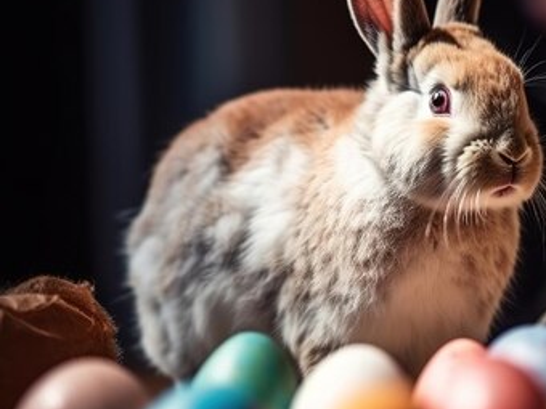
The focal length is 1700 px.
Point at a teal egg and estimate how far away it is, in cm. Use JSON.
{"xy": [254, 376], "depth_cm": 72.1}
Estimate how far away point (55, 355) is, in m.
0.769
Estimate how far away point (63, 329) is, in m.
0.779
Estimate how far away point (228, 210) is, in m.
0.857
